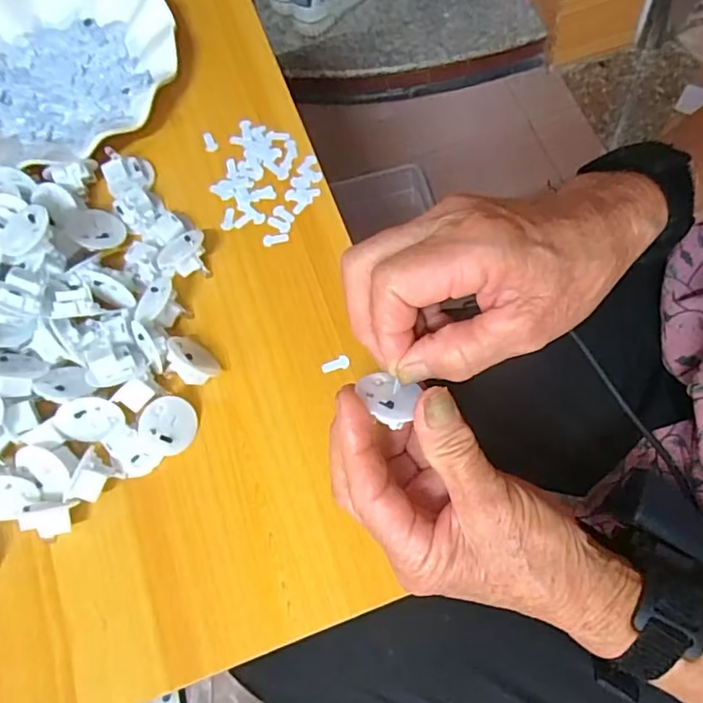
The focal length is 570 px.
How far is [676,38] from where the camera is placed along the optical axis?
1.072m

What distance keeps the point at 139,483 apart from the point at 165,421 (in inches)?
1.60

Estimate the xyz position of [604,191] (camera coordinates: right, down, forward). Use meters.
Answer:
(0.117, -0.073, 0.254)

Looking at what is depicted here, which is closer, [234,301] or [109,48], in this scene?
[234,301]

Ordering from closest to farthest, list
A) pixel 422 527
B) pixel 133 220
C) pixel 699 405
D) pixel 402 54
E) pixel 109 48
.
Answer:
pixel 422 527
pixel 699 405
pixel 133 220
pixel 109 48
pixel 402 54

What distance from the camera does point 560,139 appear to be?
1.038 metres

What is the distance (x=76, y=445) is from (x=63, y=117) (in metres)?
0.255

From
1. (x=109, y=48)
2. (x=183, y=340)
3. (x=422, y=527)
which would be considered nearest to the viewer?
(x=422, y=527)

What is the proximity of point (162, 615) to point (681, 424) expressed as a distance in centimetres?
32.2

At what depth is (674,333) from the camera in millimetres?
337

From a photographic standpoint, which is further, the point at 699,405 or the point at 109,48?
the point at 109,48

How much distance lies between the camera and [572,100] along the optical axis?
1074mm

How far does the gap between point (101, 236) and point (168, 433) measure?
0.144 metres

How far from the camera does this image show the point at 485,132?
107.3cm

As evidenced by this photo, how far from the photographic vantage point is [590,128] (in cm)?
103.2

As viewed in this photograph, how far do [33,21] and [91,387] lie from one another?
32.3cm

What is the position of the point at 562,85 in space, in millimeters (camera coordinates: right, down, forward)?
(406, -501, 1090)

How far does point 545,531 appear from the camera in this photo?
22.9cm

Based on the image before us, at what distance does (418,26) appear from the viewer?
43.55 inches

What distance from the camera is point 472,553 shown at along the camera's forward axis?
23.3cm

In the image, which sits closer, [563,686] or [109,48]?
[563,686]

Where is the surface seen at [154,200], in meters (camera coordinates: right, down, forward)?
(-0.128, -0.098, 0.418)

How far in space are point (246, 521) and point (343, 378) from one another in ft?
0.321
